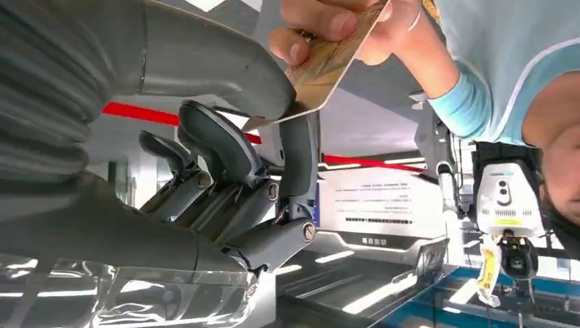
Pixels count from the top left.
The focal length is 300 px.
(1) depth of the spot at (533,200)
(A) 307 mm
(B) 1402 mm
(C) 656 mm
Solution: (B) 1402 mm
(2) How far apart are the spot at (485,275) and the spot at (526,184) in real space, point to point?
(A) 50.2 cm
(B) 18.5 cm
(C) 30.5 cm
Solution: (A) 50.2 cm
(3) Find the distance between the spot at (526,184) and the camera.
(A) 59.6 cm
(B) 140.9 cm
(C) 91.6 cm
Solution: (B) 140.9 cm
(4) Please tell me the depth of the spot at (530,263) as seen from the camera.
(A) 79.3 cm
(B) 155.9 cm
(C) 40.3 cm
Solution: (B) 155.9 cm
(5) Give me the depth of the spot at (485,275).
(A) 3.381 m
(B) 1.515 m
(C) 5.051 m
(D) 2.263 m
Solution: (B) 1.515 m
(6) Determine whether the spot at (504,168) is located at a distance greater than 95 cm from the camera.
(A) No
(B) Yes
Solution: (B) Yes
